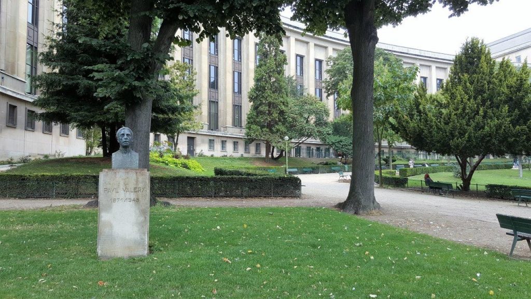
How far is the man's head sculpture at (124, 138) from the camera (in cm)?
612.1
